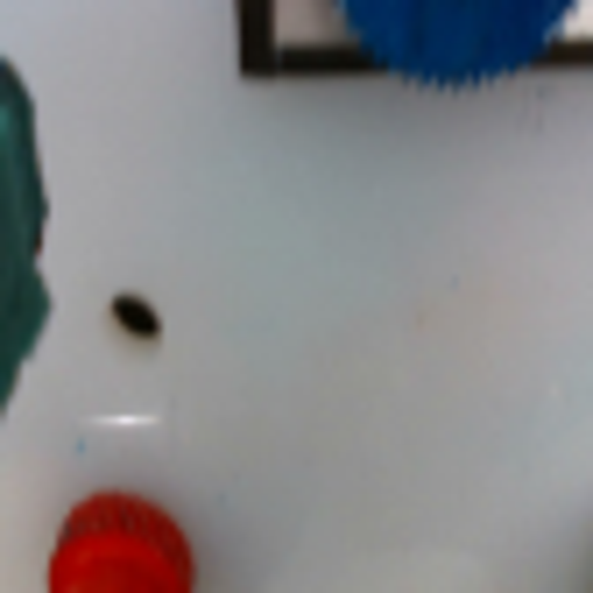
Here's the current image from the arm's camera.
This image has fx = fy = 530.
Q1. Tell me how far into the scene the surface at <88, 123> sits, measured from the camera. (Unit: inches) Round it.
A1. 10 in, roughly.

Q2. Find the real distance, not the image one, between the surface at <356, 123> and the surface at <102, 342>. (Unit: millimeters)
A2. About 190 mm, straight-line.

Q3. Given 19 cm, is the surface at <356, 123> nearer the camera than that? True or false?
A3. false

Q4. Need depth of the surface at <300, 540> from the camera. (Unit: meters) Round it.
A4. About 0.35 m.

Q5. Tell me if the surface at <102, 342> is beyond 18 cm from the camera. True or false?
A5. true

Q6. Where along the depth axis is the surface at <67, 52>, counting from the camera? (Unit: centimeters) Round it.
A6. I'd estimate 25 cm.

